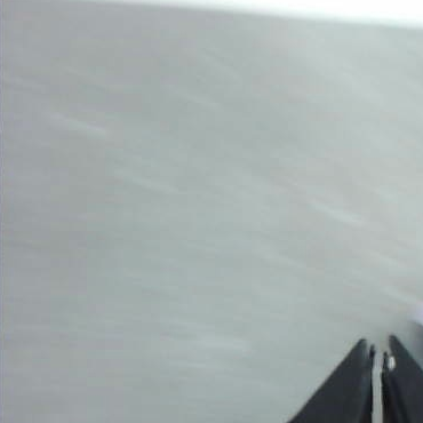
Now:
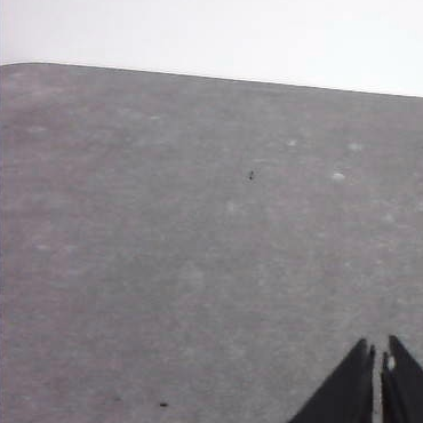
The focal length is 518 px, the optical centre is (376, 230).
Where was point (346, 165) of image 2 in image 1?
[111, 112]
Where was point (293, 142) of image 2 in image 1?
[39, 83]
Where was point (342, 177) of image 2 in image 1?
[105, 131]
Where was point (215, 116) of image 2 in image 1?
out of view
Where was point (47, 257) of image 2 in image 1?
out of view
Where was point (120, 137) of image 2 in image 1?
out of view
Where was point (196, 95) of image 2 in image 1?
out of view
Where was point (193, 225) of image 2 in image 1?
out of view
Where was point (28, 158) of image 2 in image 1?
out of view
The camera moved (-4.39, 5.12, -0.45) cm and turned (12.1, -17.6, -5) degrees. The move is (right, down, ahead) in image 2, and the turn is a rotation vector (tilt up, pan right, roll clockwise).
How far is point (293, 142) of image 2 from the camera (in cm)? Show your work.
Match in image 1: (39, 83)
Lens distortion: small
Corrected for the turn = (39, 83) rotated by (-12.1, 17.6, 5) degrees = (248, 190)
Parallax in y = 190 - 142 = 48 px
Pixels from centre = 190 - 230 = -40 px
Depth = (focal length * move down - pixels from centre * move ahead) / parallax = (518 * 5.12 - (-40) * (-0.45)) / 48 = (2652.16 - 18) / 48 = 2634.16 / 48 = 54.9 cm
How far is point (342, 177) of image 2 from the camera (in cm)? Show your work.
Match in image 1: (105, 131)
Lens distortion: small
Corrected for the turn = (105, 131) rotated by (-12.1, 17.6, 5) degrees = (292, 232)
Parallax in y = 232 - 177 = 55 px
Pixels from centre = 232 - 230 = 2 px
Depth = (focal length * move down - pixels from centre * move ahead) / parallax = (518 * 5.12 - 2 * (-0.45)) / 55 = (2652.16 - (-0.9)) / 55 = 2653.06 / 55 = 48.2 cm
